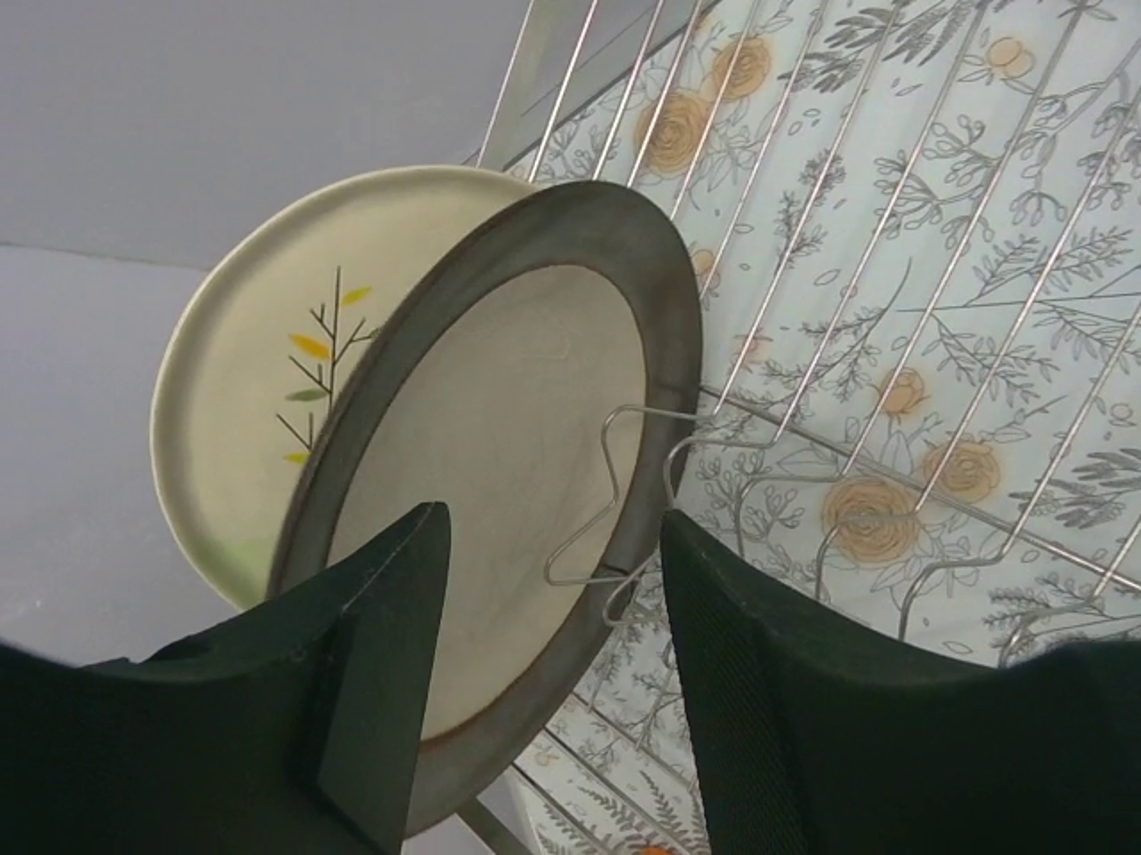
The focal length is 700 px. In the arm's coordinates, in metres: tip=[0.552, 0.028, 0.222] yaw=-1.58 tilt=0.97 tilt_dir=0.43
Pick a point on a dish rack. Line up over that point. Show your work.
Dish rack: pixel (897, 186)
Going straight down, the gripper lands at: (784, 463)
Offset right in the picture ≈ 0.046 m
Offset up in the picture ≈ 0.117 m
Picture right, in the arm's axes = (cos(yaw), sin(yaw)) = (cos(-1.58), sin(-1.58)) = (-0.009, -1.000)
Picture up, in the arm's axes = (-sin(yaw), cos(yaw)) = (1.000, -0.009)
Move = offset right · picture right + offset up · picture up = 0.046 · (-0.009, -1.000) + 0.117 · (1.000, -0.009) = (0.117, -0.047) m
Target = tip + move = (0.552, 0.028) + (0.117, -0.047) = (0.669, -0.019) m
Length of the move = √(0.117² + (-0.047)²) = 0.126 m
Lined up to begin with (within 0.02 m)? 0.126 ≥ 0.02, so no
